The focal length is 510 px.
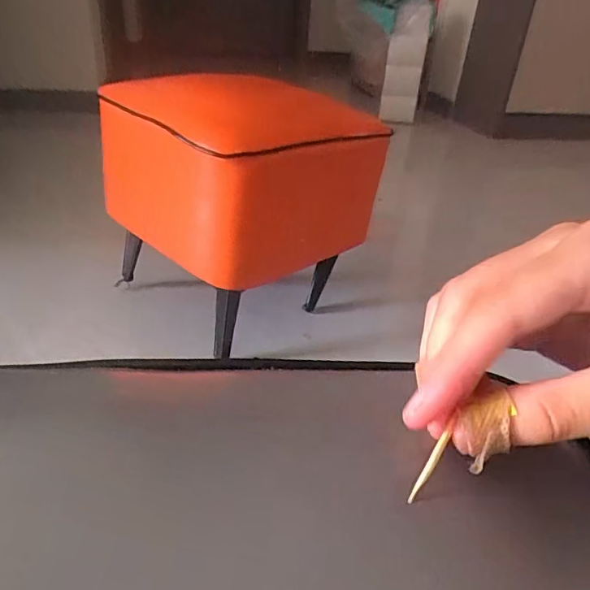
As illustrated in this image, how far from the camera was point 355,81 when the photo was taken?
200.4 centimetres

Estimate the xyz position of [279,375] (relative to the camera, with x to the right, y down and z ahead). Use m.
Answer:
(-0.007, 0.035, 0.220)

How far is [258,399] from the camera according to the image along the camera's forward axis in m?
0.218

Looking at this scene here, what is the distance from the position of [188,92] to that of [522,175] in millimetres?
1408

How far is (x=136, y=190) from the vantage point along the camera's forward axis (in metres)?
0.578

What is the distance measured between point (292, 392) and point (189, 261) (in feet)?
1.207

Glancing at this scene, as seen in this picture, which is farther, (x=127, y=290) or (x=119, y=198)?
(x=127, y=290)

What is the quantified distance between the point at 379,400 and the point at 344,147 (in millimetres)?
402

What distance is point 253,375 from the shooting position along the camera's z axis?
21.9 cm

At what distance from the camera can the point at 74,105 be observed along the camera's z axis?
1.443m

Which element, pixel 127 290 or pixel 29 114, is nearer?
pixel 127 290

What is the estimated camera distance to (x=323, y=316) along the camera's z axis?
2.440ft

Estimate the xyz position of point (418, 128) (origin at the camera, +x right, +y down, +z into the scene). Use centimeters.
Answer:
(41.9, -56.2, 171.1)

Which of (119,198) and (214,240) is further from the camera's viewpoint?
(119,198)

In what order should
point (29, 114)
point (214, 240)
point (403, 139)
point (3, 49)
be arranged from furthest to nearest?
point (403, 139) → point (29, 114) → point (3, 49) → point (214, 240)

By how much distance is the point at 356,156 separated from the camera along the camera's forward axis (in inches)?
22.79

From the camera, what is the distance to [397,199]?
177.4 centimetres

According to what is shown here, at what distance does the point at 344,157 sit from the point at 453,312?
1.442 ft

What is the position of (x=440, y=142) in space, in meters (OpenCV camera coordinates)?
(0.507, -0.530, 1.760)

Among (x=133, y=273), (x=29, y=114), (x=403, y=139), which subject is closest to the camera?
(x=133, y=273)

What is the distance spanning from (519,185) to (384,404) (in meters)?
1.622

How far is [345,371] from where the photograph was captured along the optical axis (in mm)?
222

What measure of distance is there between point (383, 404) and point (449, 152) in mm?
1733
